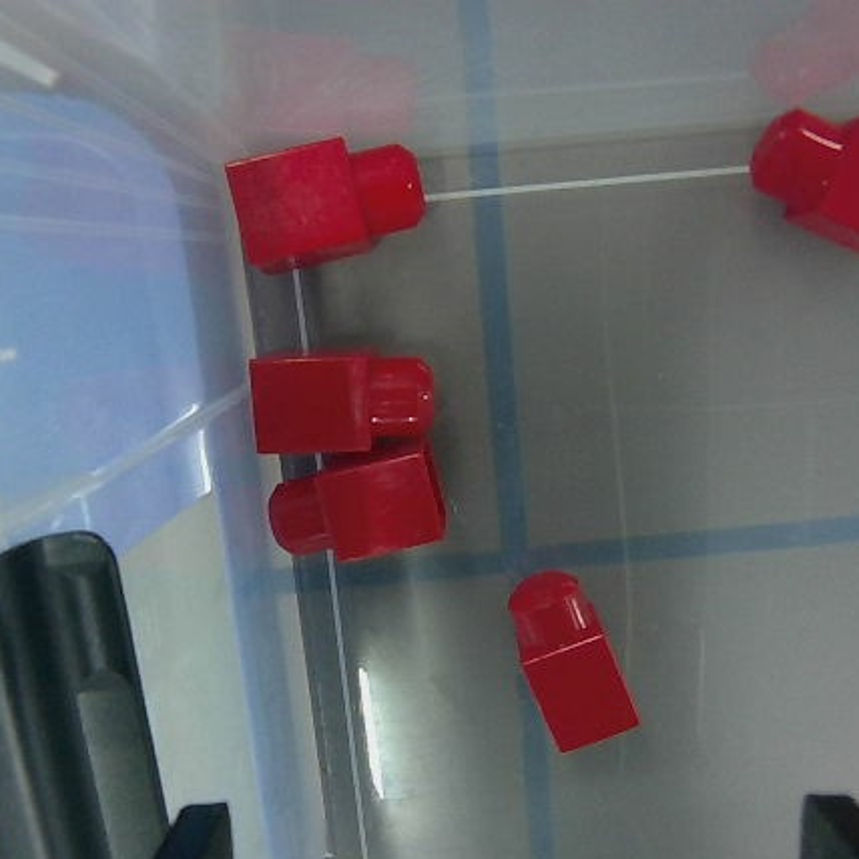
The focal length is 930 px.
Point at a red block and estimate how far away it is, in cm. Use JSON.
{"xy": [568, 663], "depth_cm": 31.8}
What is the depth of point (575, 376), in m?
0.335
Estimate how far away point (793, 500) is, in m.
0.346
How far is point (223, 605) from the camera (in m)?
0.285
